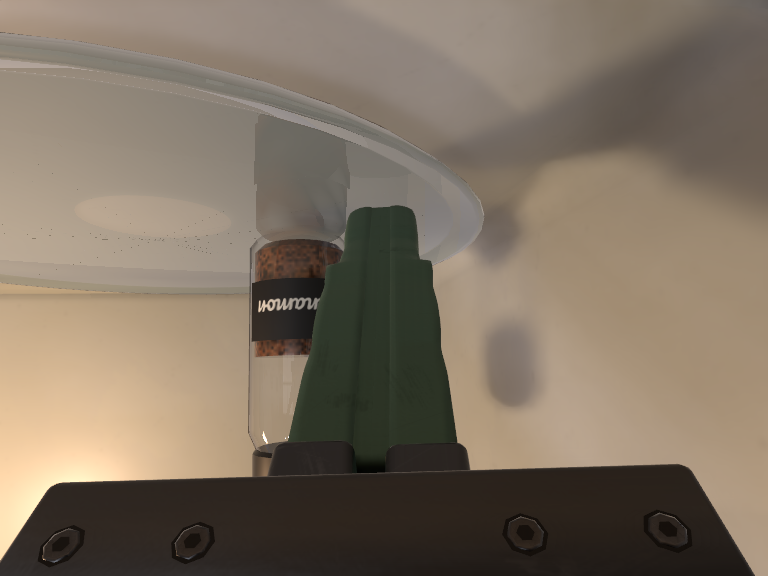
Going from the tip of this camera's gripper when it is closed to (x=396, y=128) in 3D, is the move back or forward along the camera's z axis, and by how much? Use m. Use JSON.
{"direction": "back", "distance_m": 0.025}

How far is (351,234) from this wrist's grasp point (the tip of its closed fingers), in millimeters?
23

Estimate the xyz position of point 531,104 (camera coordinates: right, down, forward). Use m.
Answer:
(0.039, -0.048, 0.132)

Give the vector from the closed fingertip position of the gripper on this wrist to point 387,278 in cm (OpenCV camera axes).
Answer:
(0.1, 1.7, -4.3)

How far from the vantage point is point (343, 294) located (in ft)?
0.385

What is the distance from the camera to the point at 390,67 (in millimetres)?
114

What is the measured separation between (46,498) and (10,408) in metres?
0.328

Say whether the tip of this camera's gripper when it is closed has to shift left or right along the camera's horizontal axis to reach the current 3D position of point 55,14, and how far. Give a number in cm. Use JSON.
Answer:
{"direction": "left", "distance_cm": 6.1}

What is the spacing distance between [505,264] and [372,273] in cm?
12.2

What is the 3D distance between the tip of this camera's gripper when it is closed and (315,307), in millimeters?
48

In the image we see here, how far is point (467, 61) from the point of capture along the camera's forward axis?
112mm

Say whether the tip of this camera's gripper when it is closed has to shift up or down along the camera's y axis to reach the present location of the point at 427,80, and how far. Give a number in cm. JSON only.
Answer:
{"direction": "up", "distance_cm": 3.0}

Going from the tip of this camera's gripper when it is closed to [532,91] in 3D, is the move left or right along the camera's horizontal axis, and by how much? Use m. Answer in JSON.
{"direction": "right", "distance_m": 0.037}

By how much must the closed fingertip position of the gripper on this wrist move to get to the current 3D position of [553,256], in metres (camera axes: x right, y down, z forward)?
(0.065, 0.007, 0.023)

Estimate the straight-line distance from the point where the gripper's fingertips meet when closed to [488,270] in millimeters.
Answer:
100

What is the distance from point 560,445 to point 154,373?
10.57 inches

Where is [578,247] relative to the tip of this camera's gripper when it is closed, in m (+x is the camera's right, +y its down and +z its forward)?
(0.068, 0.005, 0.007)

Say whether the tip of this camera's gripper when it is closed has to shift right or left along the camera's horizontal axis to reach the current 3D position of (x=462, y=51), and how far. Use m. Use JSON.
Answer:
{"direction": "right", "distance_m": 0.017}

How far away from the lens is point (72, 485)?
2.53 inches

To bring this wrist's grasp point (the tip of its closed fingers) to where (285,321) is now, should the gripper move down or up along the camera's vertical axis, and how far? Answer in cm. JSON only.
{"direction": "down", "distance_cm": 3.2}
